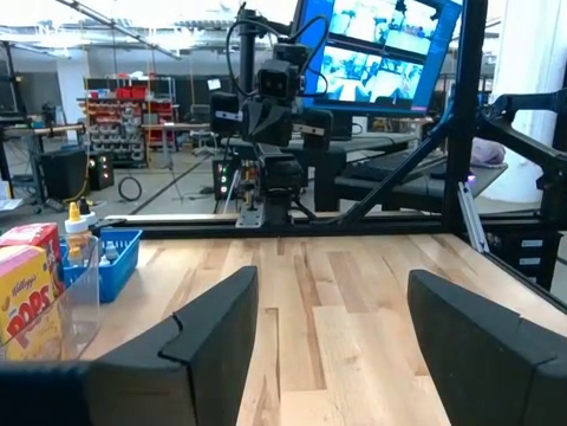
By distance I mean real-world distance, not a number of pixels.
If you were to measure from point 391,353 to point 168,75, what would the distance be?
4025 millimetres

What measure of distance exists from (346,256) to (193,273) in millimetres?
192

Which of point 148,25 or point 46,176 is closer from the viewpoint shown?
point 46,176

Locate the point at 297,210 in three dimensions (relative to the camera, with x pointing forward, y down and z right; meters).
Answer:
(0.653, -0.005, 0.024)

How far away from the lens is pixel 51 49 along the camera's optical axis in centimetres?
372.4

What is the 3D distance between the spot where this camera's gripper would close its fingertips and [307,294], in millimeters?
309

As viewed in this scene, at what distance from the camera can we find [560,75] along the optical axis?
8.039 feet

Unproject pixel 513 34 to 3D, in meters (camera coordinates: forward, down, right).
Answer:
(2.527, -1.213, 1.568)

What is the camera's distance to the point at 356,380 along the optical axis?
29.7cm

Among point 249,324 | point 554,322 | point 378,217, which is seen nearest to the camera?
point 249,324

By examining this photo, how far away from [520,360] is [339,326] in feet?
1.025

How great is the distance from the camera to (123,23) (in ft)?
11.947

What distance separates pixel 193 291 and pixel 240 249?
11.2 centimetres

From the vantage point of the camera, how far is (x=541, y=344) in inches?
2.41

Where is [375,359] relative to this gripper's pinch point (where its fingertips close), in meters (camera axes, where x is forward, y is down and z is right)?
(0.210, 0.103, 0.063)

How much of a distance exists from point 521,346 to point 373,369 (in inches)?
10.60

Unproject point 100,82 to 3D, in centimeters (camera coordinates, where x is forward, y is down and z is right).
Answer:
(376.9, -126.4, -176.2)

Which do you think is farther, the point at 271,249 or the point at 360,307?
the point at 271,249

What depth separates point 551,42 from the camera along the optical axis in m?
2.360

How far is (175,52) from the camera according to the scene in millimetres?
3746

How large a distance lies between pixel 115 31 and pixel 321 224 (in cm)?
390.5

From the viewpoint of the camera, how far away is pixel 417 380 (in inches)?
11.62

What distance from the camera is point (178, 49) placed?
3.745m

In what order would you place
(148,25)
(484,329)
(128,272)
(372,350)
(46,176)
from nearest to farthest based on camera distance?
(484,329)
(372,350)
(128,272)
(46,176)
(148,25)

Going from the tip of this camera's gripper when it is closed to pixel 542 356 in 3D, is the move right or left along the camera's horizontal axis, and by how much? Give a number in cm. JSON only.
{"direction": "right", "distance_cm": 2.6}

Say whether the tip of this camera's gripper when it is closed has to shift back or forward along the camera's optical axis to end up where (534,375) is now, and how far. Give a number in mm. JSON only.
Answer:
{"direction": "back", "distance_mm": 53}

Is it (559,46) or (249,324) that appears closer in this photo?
(249,324)
